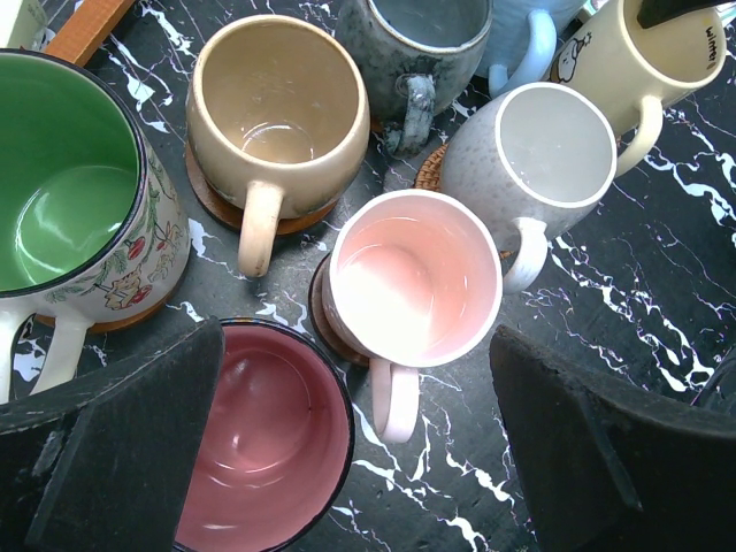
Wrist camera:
Determine whether the gripper is lined up with the brown wood coaster seen at (428,175) to a tolerance of 40 mm. Answer yes or no. -> no
Let me know the depth of the brown wood coaster seen at (428,175). (in mm) -> around 334 mm
